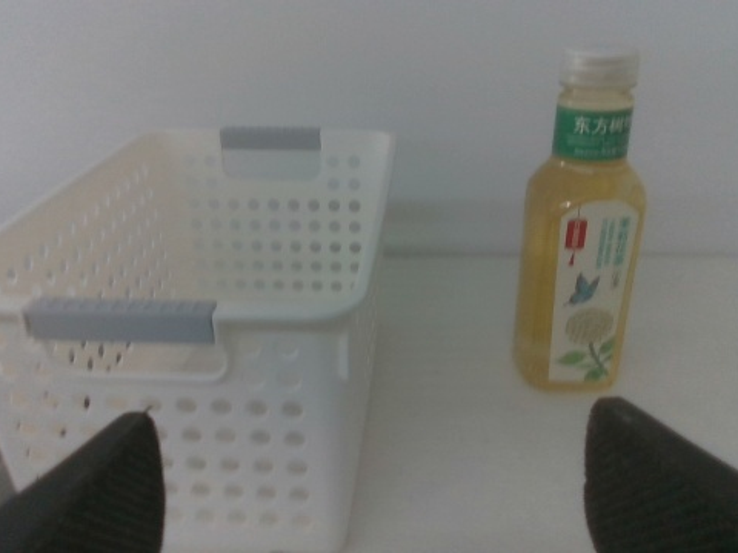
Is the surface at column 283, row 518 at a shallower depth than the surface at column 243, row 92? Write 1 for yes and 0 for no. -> 1
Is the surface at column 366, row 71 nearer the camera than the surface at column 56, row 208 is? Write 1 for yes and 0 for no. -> 0
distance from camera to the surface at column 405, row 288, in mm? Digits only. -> 580
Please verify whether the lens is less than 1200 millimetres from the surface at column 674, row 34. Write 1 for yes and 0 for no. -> 1
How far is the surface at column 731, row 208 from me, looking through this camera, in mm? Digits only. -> 615
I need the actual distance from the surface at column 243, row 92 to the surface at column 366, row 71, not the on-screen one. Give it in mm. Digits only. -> 104
